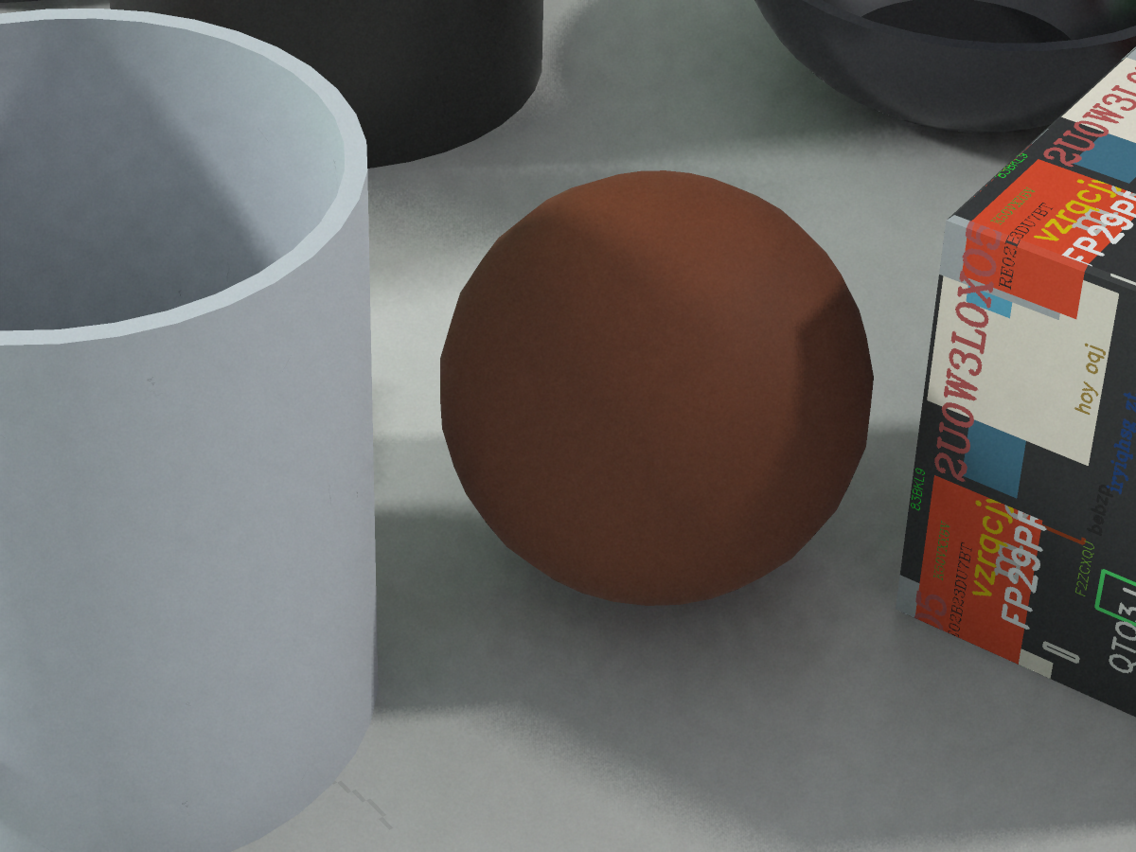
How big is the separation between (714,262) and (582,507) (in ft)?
0.13

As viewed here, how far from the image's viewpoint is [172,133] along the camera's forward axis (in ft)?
1.33

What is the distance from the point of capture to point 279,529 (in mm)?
366

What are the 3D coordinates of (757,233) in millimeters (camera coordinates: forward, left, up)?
(407, -28, 28)

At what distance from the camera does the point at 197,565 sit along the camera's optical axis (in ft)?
1.18

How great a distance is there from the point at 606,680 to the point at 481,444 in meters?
0.04

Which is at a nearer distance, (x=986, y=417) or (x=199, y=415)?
(x=199, y=415)

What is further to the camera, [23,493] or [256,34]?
[256,34]

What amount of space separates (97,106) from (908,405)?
15.6 cm

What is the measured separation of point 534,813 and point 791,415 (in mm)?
69

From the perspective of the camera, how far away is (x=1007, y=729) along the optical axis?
1.369 ft

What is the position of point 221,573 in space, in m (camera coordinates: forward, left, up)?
(0.363, 0.045, -0.019)

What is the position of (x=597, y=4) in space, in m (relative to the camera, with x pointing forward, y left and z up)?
(0.592, -0.006, 0.090)

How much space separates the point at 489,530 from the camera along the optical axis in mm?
451

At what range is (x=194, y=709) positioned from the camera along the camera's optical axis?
374 millimetres

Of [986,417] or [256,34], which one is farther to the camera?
[256,34]

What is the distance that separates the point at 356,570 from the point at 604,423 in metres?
0.04

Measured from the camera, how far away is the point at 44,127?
1.326 ft

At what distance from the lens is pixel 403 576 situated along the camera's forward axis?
442mm

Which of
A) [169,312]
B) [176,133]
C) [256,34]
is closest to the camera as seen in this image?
[169,312]

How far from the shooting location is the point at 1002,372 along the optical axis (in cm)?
40.1

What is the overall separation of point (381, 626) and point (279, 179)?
7.6 cm

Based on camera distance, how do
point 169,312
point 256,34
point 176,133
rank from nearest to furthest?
point 169,312 → point 176,133 → point 256,34
